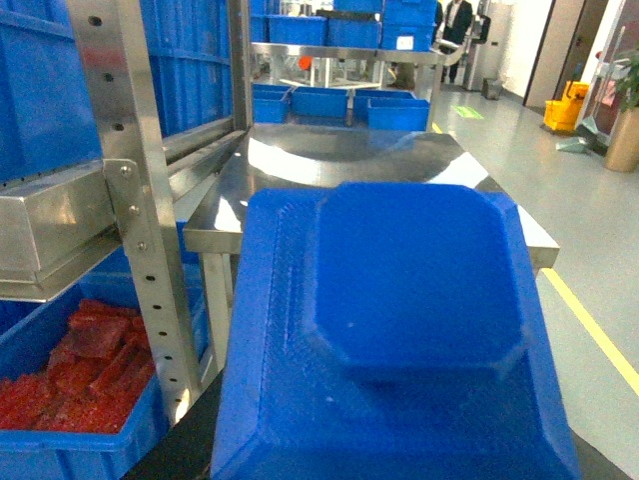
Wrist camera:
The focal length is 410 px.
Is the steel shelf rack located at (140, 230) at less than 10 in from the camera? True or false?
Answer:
False.
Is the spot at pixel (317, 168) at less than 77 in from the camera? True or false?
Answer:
True.
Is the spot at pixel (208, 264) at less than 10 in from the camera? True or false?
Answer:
False.
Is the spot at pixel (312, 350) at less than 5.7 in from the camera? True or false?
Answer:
True.
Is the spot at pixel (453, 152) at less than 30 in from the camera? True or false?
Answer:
False.
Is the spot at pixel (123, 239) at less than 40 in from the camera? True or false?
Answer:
True.
